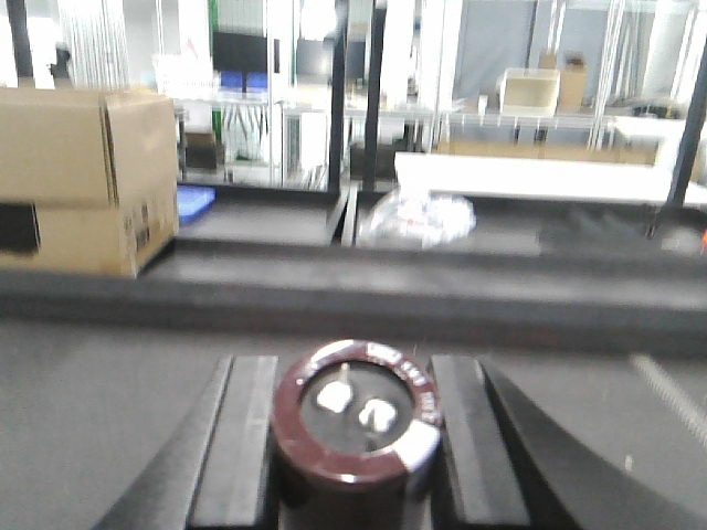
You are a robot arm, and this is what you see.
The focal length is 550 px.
- the depth at pixel (365, 311)? In cm, please. Just the number.
= 74.9
- quick q: pixel (577, 504) under 5cm from the cam?
= no
- How much distance separates the camera from pixel (51, 297)? In cm, please. Just the number.
= 72.1
- Camera-wise, pixel (454, 260) or pixel (169, 346), which is closer?
= pixel (169, 346)
- What's the camera depth reading for pixel (506, 345)? In cm, please. Just the number.
= 76.3
- how far away is pixel (192, 287) from the camera in this shot
In cm, please. Just the number.
= 74.3
- Pixel (506, 345) and pixel (192, 287): distance? In cm, please. Just the number.
= 43.5
- How far from pixel (365, 311) is pixel (454, 260)? In cm, please. Just the number.
= 32.6
